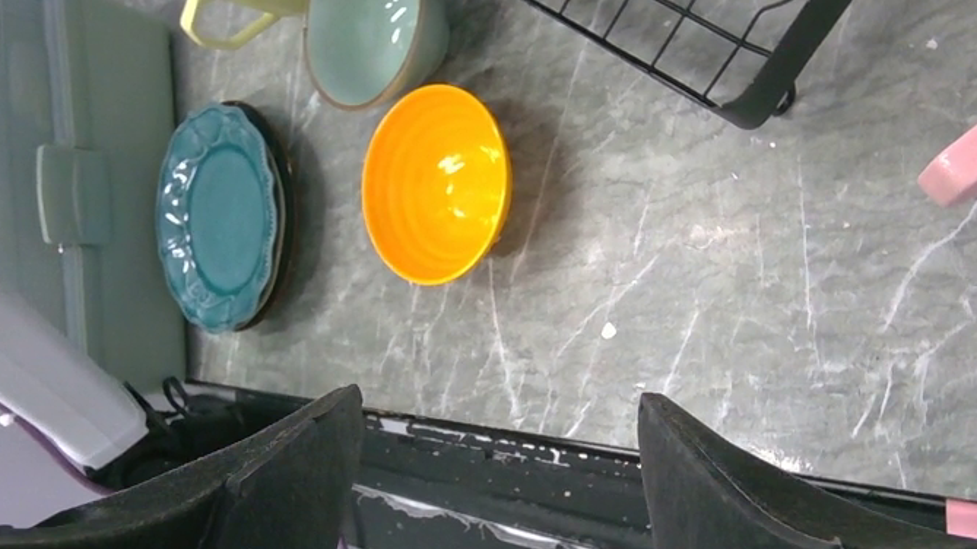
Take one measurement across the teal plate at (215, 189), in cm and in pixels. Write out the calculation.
Physical size: about 20.2 cm
Edges: (217, 105), (217, 332)
Size in the image = 332 - 105 = 227 px
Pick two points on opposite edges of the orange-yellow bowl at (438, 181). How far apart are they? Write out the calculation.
Physical size: about 12.6 cm
Edges: (436, 85), (436, 283)
Size in the image = 283 - 85 = 198 px
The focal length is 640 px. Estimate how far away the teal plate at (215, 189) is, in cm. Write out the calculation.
Depth = focal length * physical size / size in the image = 640 * 20.2 / 227 = 57.0 cm
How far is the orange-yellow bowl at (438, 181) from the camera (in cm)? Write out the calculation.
Depth = focal length * physical size / size in the image = 640 * 12.6 / 198 = 40.7 cm
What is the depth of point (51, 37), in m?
0.577
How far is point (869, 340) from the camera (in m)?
0.311
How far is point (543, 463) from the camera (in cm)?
43.0
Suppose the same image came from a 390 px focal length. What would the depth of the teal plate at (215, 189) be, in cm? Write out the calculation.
Depth = focal length * physical size / size in the image = 390 * 20.2 / 227 = 34.7 cm
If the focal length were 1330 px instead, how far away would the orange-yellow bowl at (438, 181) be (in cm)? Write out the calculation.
Depth = focal length * physical size / size in the image = 1330 * 12.6 / 198 = 84.6 cm
